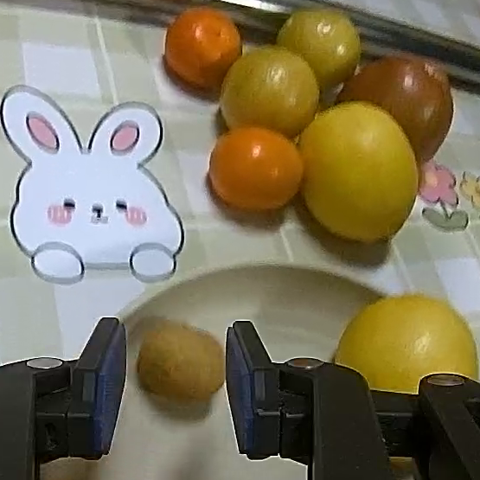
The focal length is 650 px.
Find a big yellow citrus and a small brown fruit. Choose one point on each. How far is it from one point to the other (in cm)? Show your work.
Big yellow citrus: at (410, 342), depth ≈ 19.9 cm
Small brown fruit: at (179, 364), depth ≈ 20.2 cm
Offset in the image plane ≈ 7.6 cm
Depth offset = 20.2 - 19.9 = 0.3 cm
Straight-line distance = √(offset in the image plane² + depth offset²) = √(7.6² + 0.3²) = 7.6 cm
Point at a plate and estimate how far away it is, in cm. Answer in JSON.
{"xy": [260, 288], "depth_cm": 23.1}
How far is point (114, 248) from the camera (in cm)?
24.4
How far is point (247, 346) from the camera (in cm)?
12.9
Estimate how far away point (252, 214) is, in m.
0.282
